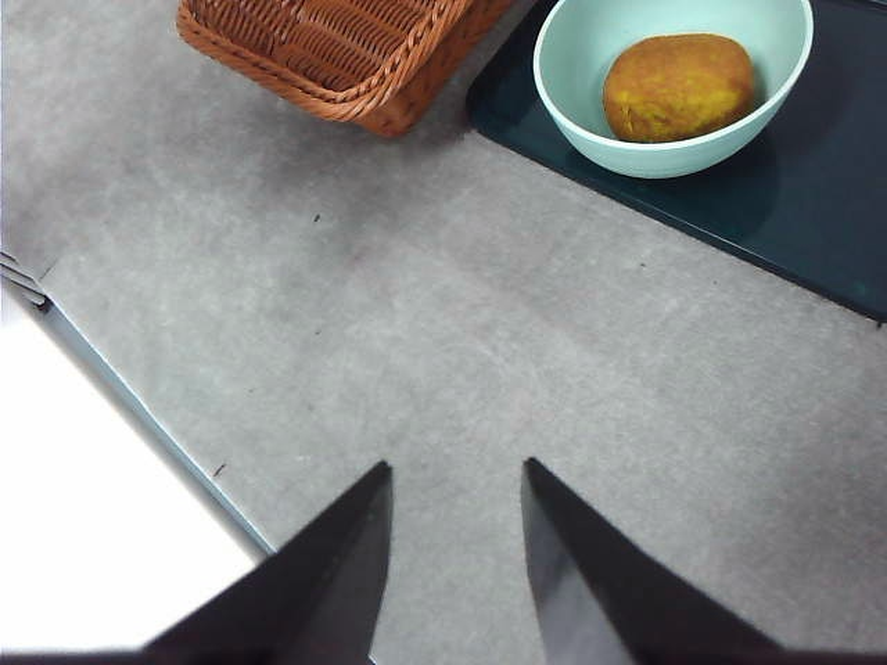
To move the yellow-brown fruit at pixel (x=678, y=86) farther from the frame's centre, would a right or left pan of the camera help? Left
Where would the yellow-brown fruit at pixel (x=678, y=86) land, bottom or top, once the image is given a quarter-turn clockwise? Bottom
Suppose the left side of the image were blacked out. Would the part of the bowl at pixel (x=675, y=154) be hidden? No
